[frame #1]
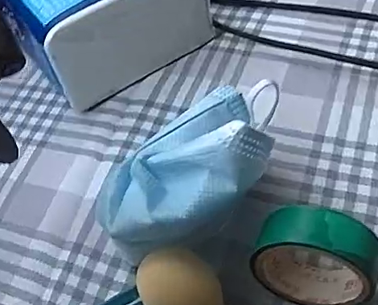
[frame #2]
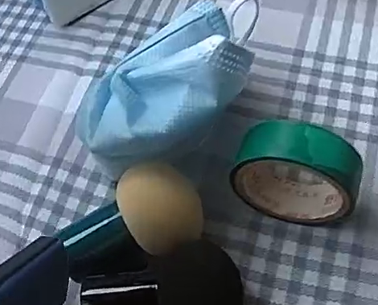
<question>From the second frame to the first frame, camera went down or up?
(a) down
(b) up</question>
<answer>(b) up</answer>
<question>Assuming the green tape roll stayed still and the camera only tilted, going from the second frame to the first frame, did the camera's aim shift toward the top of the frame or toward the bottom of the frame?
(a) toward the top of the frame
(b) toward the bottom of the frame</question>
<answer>(a) toward the top of the frame</answer>
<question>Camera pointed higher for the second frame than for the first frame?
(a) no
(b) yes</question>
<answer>(a) no</answer>
